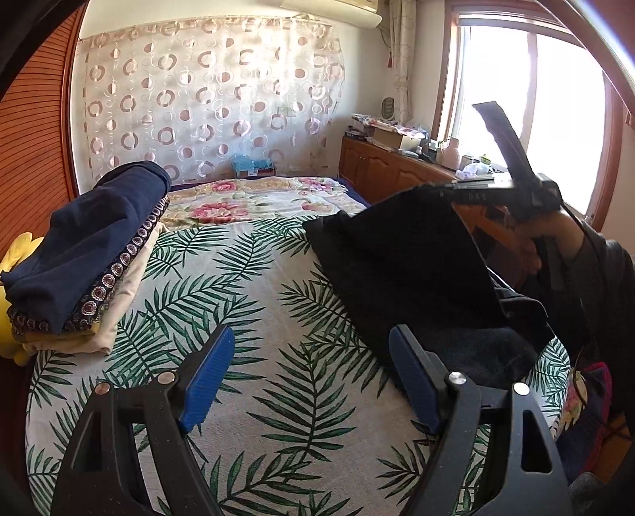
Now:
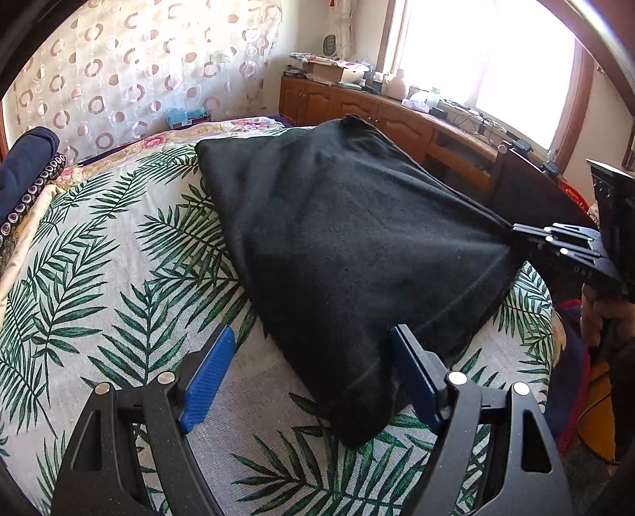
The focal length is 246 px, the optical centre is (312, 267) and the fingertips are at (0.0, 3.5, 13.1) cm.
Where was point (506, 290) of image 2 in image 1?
[535, 360]
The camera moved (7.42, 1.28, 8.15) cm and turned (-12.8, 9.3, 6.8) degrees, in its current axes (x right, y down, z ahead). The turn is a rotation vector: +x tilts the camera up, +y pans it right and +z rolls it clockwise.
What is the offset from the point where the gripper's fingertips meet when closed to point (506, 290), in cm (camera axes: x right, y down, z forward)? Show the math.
Match in image 1: (535, 360)
Lens distortion: too large to triangulate
Depth ≈ 16.8 cm
Right of the camera ≈ 17.3 cm
Down from the camera ≈ 2.1 cm
Offset = (right, down, depth) - fingertips = (17.3, 2.1, 16.8) - (0.0, 3.5, 13.1) = (17.3, -1.4, 3.7) cm
Between the fingers? no
